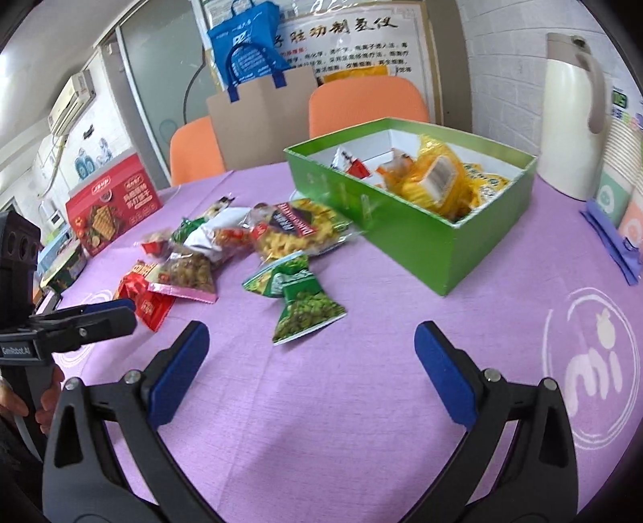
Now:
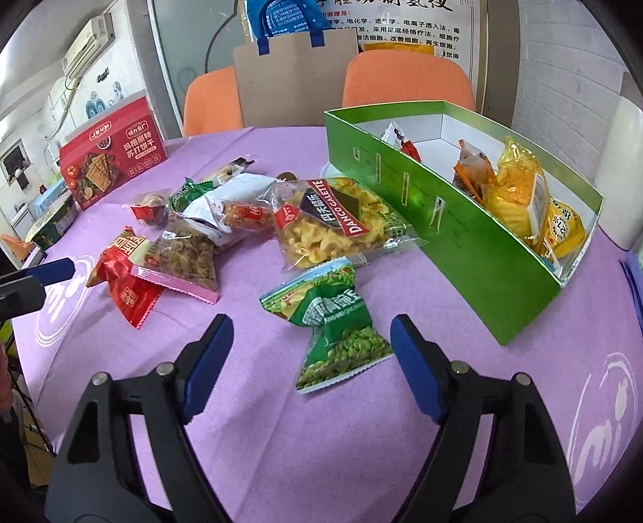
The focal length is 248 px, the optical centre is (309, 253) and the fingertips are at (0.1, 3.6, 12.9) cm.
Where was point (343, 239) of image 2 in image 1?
[300, 240]
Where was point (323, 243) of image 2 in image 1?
[286, 245]
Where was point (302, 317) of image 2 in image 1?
[271, 289]
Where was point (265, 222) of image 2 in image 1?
[246, 240]
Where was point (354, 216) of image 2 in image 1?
[308, 223]
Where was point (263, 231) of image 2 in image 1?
[246, 247]
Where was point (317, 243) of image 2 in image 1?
[282, 246]
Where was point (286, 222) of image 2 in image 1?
[259, 235]
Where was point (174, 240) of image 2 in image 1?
[180, 259]
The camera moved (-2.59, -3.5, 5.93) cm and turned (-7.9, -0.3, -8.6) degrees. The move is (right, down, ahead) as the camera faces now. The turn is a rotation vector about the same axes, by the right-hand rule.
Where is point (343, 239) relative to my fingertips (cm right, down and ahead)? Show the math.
Match in image 1: (300, 240)
Lens distortion: small
Without the rotation = (300, 240) rotated by (7.9, 0.3, 8.6) degrees = (306, 204)
Disparity in x = 306 - 343 = -37 px
Pixels from centre = 306 - 309 = -3 px
Depth = (focal length * move right - pixels from centre * move ahead) / disparity = (248 * (-2.59) - (-3) * 5.93) / (-37) = (-642.32 - (-17.79)) / (-37) = -624.53 / (-37) = 16.9 cm
Right of the camera = (x - centre x) * depth / focal length = (343 - 309) * 16.9 / 248 = 2.3 cm
Down from the camera = (y - centre y) * depth / focal length = (239 - 253) * 16.9 / 248 = -1.0 cm
From the fingertips = (right, down, depth) - fingertips = (2.3, -1.0, 16.9) - (0.1, 3.6, 12.9) = (2.2, -4.6, 4.0) cm
Would the fingertips close on that exact spot? no
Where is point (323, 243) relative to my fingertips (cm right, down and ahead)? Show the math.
Match in image 1: (286, 245)
Lens distortion: small
Without the rotation = (286, 245) rotated by (7.9, 0.3, 8.6) degrees = (291, 207)
Disparity in y = 207 - 243 = -36 px
Pixels from centre = 207 - 253 = -46 px
Depth = (focal length * move down - pixels from centre * move ahead) / disparity = (248 * (-3.5) - (-46) * 5.93) / (-36) = (-868 - (-272.78)) / (-36) = -595.22 / (-36) = 16.5 cm
Right of the camera = (x - centre x) * depth / focal length = (323 - 309) * 16.5 / 248 = 0.9 cm
Down from the camera = (y - centre y) * depth / focal length = (243 - 253) * 16.5 / 248 = -0.7 cm
From the fingertips = (right, down, depth) - fingertips = (0.9, -0.7, 16.5) - (0.1, 3.6, 12.9) = (0.8, -4.3, 3.6) cm
Would the fingertips close on that exact spot? no
